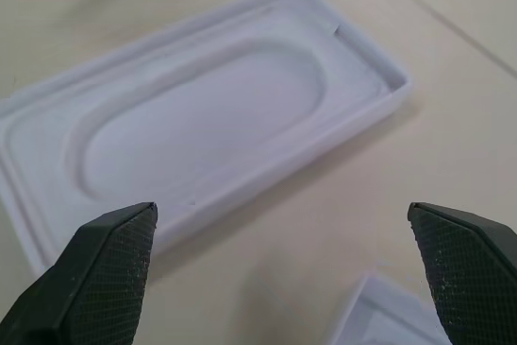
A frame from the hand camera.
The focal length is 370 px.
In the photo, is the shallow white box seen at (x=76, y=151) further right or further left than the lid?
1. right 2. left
2
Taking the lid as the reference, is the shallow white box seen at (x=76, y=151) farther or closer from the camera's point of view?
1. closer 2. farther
2
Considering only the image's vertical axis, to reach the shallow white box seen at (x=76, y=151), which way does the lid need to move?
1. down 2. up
2
